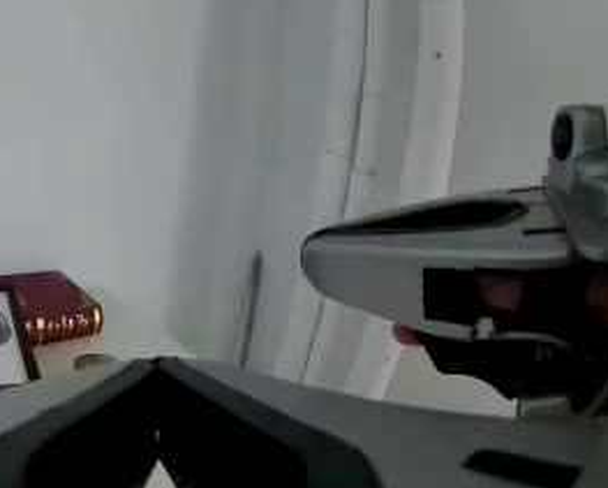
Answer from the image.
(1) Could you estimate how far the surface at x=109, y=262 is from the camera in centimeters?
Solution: The estimated depth of the surface at x=109, y=262 from the camera is 65.4 centimeters.
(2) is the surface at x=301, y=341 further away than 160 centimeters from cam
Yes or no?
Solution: no
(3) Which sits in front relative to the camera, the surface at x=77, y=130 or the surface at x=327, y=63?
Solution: Of the surface at x=77, y=130 and the surface at x=327, y=63, the camera is closer to the surface at x=77, y=130.
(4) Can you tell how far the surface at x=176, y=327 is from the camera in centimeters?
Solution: Along the camera's viewing axis, the surface at x=176, y=327 is 89.7 centimeters out.
